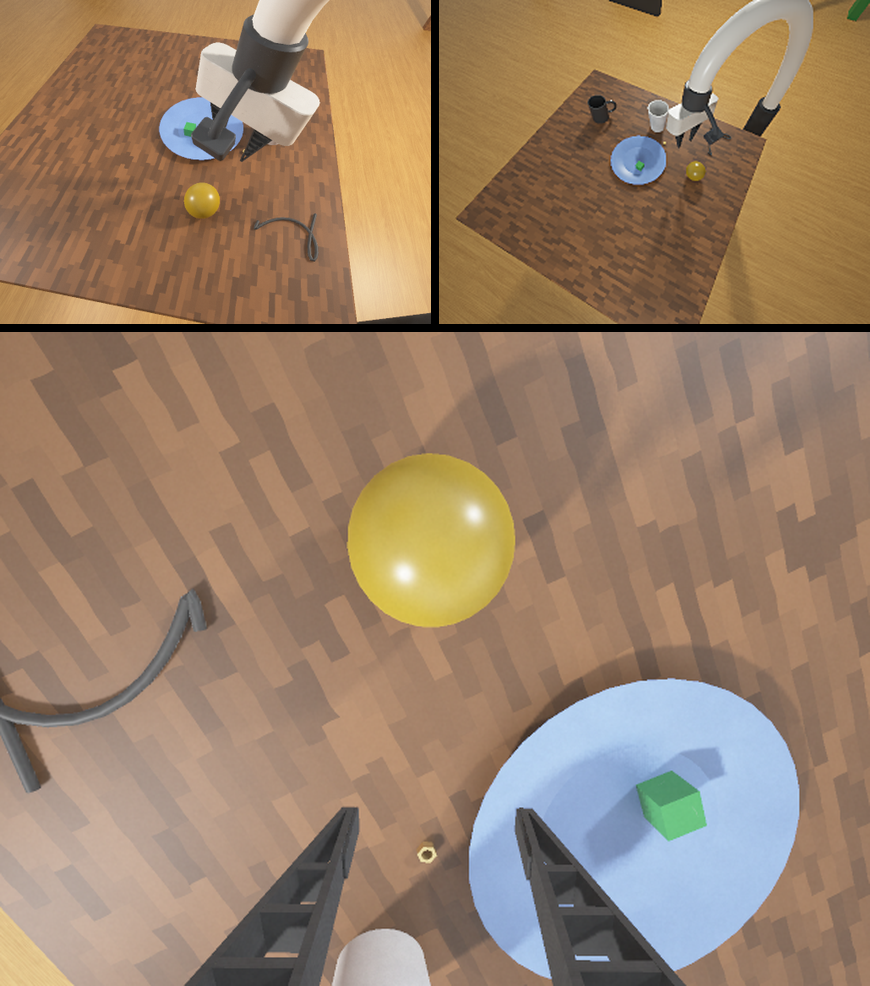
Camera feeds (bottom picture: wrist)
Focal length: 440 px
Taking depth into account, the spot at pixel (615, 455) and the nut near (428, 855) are 231 mm apart.
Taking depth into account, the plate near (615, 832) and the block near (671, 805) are 42 mm apart.
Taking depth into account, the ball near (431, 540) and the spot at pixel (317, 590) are 84 mm apart.
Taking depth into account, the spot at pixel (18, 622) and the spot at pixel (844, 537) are 412 mm apart.
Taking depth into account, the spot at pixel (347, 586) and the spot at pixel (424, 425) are 81 mm apart.
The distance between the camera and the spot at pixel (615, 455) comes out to 210 mm.
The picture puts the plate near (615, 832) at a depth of 257 mm.
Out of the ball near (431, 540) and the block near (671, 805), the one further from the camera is the block.
